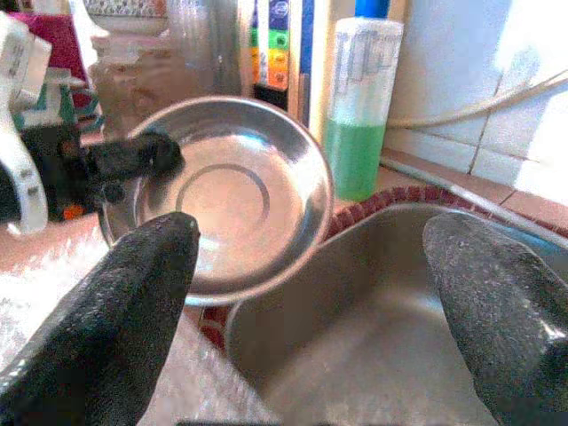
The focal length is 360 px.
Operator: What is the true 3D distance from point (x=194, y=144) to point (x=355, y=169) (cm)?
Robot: 16.2
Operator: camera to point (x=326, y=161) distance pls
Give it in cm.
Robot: 26.5
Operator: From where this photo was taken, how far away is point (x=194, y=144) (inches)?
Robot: 11.4
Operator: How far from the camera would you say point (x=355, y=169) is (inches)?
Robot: 14.2
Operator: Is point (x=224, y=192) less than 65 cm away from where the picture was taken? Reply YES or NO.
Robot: YES
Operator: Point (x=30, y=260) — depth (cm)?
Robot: 27.9
